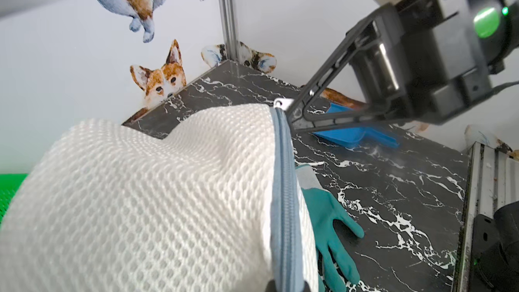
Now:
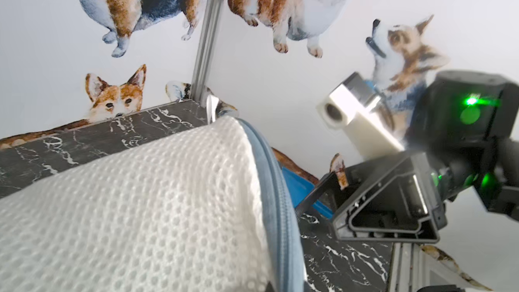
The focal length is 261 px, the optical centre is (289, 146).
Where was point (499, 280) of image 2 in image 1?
out of view
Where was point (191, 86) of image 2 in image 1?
[224, 46]
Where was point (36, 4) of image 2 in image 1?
[64, 18]
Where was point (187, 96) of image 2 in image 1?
[224, 57]
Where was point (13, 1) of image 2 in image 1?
[46, 22]
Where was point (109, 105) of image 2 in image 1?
[159, 89]
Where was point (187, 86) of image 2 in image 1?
[221, 47]
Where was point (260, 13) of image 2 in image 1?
out of view
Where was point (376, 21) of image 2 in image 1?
out of view
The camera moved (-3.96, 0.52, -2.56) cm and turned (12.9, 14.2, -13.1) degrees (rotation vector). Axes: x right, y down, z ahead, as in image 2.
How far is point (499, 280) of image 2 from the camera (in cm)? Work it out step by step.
In image 1: out of view, so can't triangulate
Depth by eye ≈ 64.6 cm
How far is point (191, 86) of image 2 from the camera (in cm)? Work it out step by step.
In image 1: (224, 46)
Lens distortion: small, but non-square pixels can throw off triangulation
Depth by eye ≈ 84.9 cm
